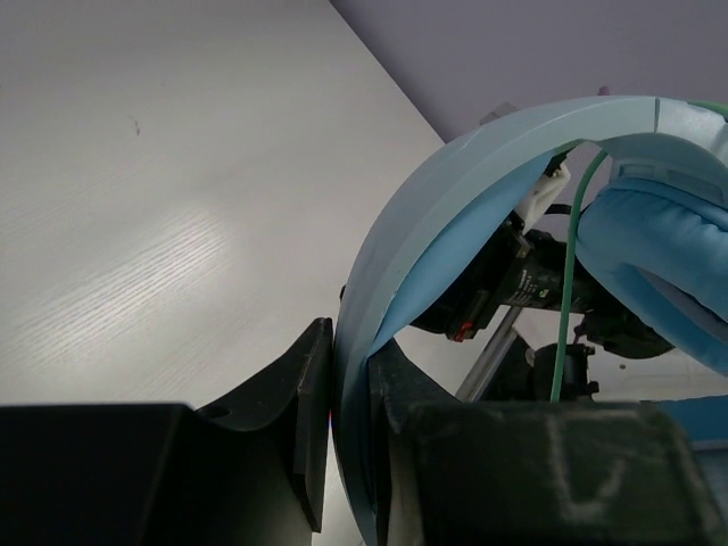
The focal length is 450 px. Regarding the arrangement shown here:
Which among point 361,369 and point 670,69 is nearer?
point 361,369

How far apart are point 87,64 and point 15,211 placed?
7.84 inches

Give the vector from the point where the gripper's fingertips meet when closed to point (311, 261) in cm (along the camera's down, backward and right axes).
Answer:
(-3.9, -41.3, -6.5)

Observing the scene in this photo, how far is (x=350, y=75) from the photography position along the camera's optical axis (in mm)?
729

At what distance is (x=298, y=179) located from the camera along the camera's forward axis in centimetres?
59.8

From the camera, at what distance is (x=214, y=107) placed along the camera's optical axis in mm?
567

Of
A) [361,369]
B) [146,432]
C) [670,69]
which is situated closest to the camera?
[146,432]

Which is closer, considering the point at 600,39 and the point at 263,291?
the point at 263,291

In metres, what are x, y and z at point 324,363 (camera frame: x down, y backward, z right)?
(0.021, -0.111, -0.011)

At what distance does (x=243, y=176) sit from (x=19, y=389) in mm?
319

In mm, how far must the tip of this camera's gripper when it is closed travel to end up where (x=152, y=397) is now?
346

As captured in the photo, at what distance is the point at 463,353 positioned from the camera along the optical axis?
2.106ft

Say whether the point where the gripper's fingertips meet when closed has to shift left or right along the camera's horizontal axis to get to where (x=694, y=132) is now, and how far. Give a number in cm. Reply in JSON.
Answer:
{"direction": "right", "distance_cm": 8.7}

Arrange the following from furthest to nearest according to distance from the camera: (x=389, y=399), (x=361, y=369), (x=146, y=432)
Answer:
1. (x=361, y=369)
2. (x=389, y=399)
3. (x=146, y=432)

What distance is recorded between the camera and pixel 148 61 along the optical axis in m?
0.540

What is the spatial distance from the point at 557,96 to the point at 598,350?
389 mm

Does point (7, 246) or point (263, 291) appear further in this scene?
point (263, 291)

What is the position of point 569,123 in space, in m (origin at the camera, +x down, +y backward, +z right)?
(-0.035, -0.099, 0.045)

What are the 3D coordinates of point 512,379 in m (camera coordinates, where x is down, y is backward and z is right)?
(0.141, -0.624, 0.204)

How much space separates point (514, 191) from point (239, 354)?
0.415 m

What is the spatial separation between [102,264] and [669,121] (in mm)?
468

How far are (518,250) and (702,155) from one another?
0.177 metres

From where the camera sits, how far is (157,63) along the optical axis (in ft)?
1.788

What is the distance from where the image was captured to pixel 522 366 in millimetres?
643

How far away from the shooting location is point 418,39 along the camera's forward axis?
2.429ft

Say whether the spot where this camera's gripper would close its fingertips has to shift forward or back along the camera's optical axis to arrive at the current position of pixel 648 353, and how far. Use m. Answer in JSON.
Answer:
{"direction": "forward", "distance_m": 0.210}

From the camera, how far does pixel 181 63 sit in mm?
564
